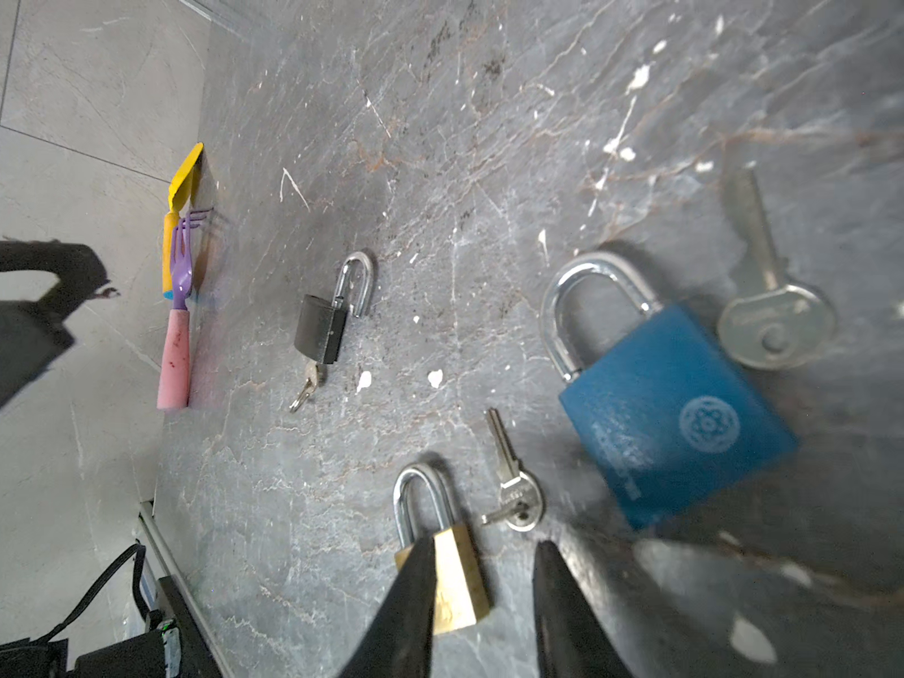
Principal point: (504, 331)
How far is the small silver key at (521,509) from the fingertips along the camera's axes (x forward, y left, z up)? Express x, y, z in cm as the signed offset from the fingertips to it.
[2.2, -1.2, 0.1]
